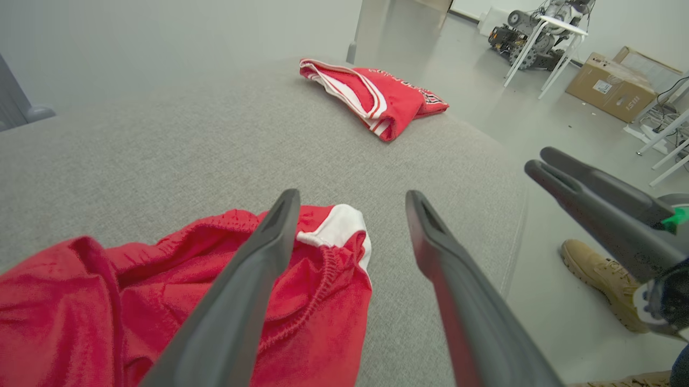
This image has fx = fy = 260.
- the bare grey cushion seen at column 161, row 150 farther than pixel column 440, row 272 by: 0.18 metres.
- camera-to-crumpled red shorts seen at column 134, row 301 distance: 0.12 metres.
- distant one of pixel column 165, row 156, pixel column 327, row 110: Pixel column 327, row 110.
- shallower of pixel column 624, row 78 and pixel column 599, row 158: Pixel column 599, row 158.
- pixel column 615, row 120 z-depth: 2.02 metres.
- depth at pixel column 542, row 80: 2.34 metres.
